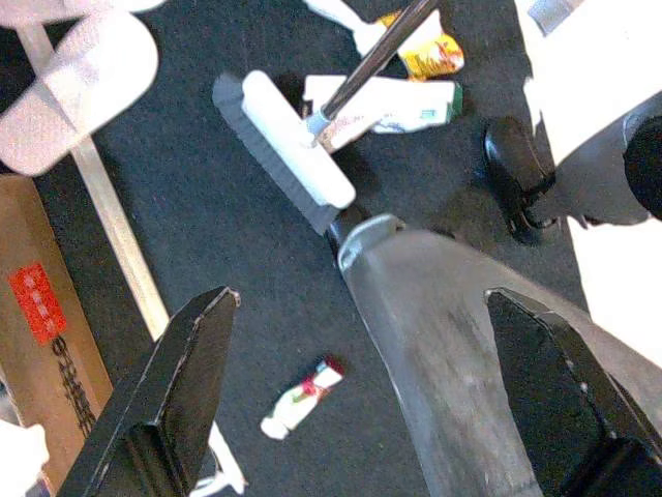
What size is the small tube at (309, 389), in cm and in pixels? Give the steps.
True size ≈ 16.1 cm
Edge pixels: (265, 434), (338, 361)
Size in the image = sqrt((338 - 265)^2 + (434 - 361)^2) = 103 px
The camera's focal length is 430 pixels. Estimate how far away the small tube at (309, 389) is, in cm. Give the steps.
Distance from the camera = focal length * true size / size in the image = 430 * 16.1 / 103 = 67.2 cm
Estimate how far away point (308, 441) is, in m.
0.669
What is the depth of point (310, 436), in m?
0.668
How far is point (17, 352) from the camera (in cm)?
47.4
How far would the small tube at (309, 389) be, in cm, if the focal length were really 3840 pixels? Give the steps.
Distance from the camera = focal length * true size / size in the image = 3840 * 16.1 / 103 = 600.2 cm
